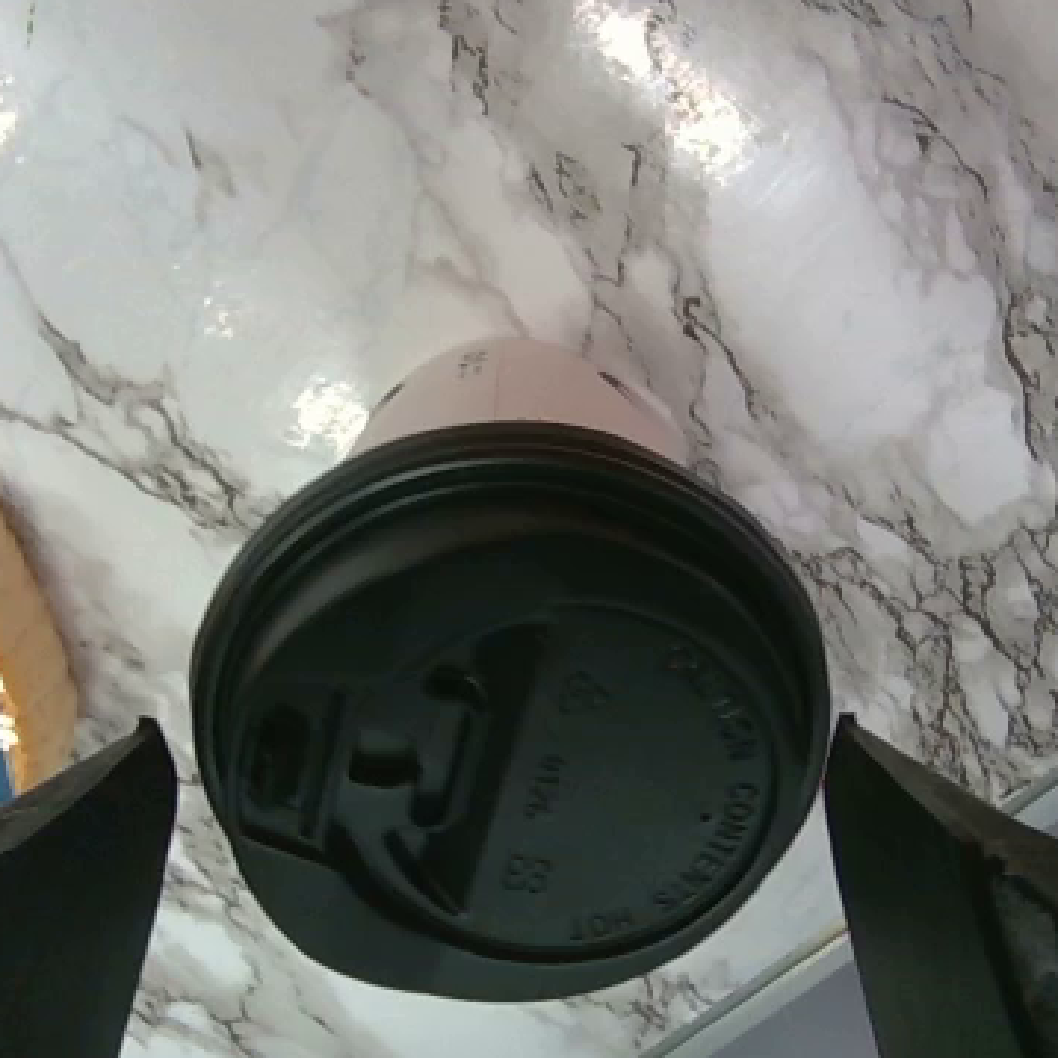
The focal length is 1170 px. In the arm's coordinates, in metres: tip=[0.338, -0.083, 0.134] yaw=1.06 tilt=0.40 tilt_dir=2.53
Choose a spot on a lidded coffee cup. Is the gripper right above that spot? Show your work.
Lidded coffee cup: at (512, 704)
Spot straight below the gripper: (495, 752)
Error right in the picture: about 0.003 m
Error up in the picture: about 0.007 m
Picture right, in the arm's axes = (cos(yaw), sin(yaw)) = (cos(1.06), sin(1.06)) = (0.489, 0.872)
Picture up, in the arm's axes = (-sin(yaw), cos(yaw)) = (-0.872, 0.489)
Move = error right * picture right + error up * picture up = 0.003 * (0.489, 0.872) + 0.007 * (-0.872, 0.489) = (-0.005, 0.006) m
Target = tip + move = (0.338, -0.083) + (-0.005, 0.006) = (0.333, -0.077) m
Length of the move = sqrt((-0.005)^2 + 0.006^2) = 0.008 m
Lined up (within 0.02 m)? 0.008 < 0.02, so yes
